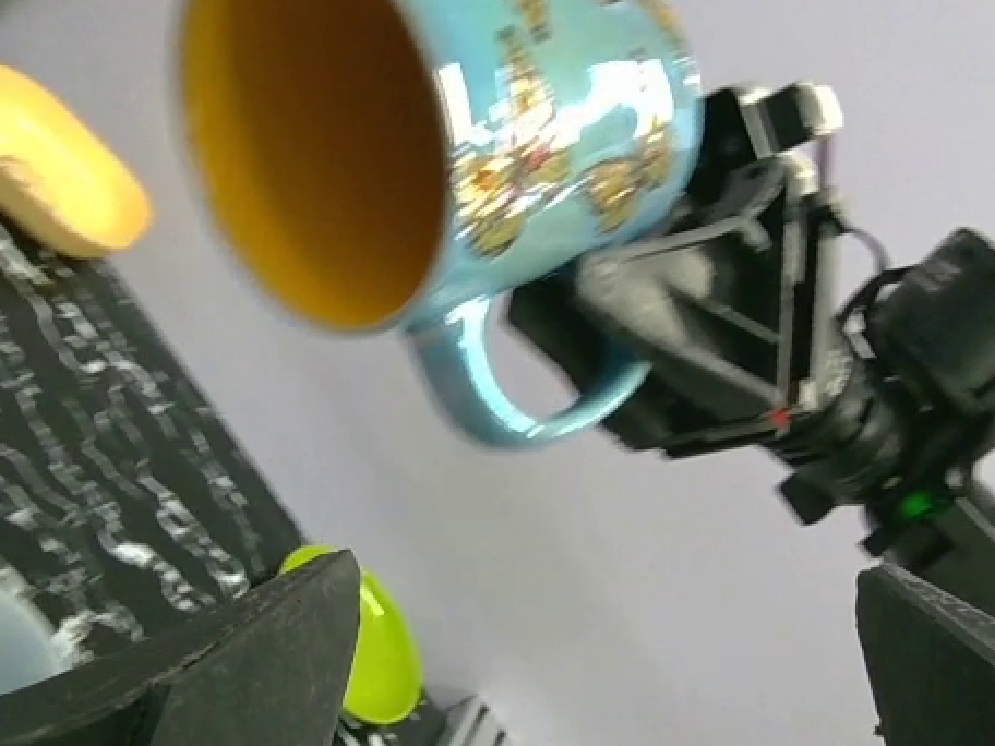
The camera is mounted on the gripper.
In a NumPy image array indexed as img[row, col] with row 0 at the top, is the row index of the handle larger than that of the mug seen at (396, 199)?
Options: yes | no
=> yes
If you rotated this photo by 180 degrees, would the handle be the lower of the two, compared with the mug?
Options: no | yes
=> no
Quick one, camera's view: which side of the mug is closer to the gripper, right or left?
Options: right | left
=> right
